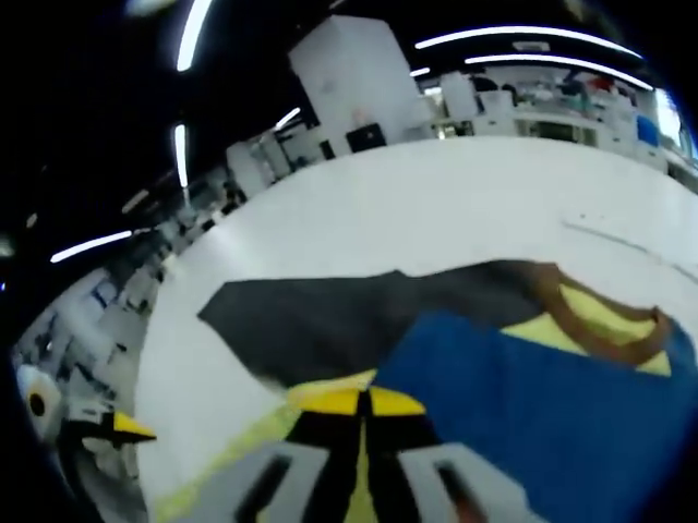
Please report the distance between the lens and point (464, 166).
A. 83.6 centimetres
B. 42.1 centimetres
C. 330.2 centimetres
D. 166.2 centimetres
B. 42.1 centimetres
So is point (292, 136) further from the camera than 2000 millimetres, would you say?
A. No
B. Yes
B. Yes
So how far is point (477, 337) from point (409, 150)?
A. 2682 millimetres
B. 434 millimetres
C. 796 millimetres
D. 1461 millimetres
C. 796 millimetres
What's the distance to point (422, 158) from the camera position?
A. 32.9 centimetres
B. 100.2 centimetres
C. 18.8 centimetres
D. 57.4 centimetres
D. 57.4 centimetres
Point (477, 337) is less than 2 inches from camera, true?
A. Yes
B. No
B. No
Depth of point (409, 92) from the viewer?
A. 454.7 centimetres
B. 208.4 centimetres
B. 208.4 centimetres
